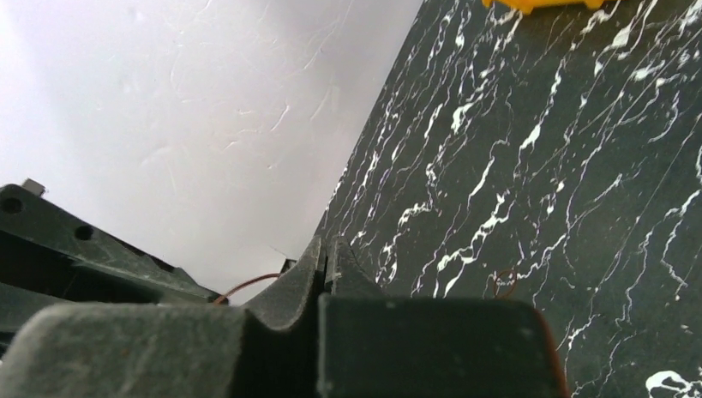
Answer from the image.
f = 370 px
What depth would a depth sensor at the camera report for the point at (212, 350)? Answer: Approximately 3.1 cm
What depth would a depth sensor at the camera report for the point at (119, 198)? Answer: Approximately 63.8 cm
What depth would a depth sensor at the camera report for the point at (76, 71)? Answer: Approximately 56.3 cm
